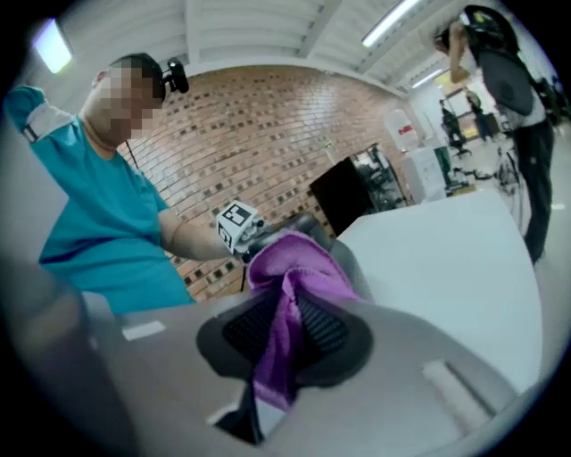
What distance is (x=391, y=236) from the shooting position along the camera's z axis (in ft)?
1.196

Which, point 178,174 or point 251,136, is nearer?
point 178,174

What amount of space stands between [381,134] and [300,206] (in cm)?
175.4

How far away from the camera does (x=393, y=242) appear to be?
0.336 m

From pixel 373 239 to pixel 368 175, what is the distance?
14.00 inches

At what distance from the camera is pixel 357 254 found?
1.302 feet

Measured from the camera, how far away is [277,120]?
35.24 inches

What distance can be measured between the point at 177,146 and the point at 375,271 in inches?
45.07

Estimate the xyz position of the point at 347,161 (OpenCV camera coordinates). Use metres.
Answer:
(0.279, -0.287, 0.559)

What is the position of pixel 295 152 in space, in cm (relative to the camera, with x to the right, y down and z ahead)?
(6.5, -52.5, 92.5)

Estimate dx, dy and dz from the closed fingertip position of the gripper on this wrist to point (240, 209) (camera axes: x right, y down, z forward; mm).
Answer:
(-98, -85, 187)

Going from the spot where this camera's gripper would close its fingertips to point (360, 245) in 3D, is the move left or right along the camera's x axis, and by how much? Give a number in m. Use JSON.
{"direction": "right", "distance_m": 0.267}

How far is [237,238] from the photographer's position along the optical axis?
0.864 ft

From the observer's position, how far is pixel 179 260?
0.614 m

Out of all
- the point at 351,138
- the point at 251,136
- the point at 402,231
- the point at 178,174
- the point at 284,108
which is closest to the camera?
the point at 402,231

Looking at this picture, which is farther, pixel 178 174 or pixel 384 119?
pixel 384 119

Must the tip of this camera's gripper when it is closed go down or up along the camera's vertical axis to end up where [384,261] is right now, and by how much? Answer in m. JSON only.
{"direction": "down", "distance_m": 0.046}

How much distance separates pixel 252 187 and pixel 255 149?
0.906ft

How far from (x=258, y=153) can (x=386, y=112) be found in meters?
2.681

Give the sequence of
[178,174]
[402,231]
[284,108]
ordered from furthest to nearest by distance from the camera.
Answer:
1. [284,108]
2. [178,174]
3. [402,231]

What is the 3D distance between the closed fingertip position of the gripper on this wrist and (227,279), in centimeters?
72.8

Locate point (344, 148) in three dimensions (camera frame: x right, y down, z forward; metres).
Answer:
(0.544, -0.703, 1.116)

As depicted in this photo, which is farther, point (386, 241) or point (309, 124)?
point (309, 124)

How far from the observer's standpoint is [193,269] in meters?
0.636

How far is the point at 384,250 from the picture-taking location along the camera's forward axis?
33.1 centimetres

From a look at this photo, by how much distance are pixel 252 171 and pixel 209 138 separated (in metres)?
0.371

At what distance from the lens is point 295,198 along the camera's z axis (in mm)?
892
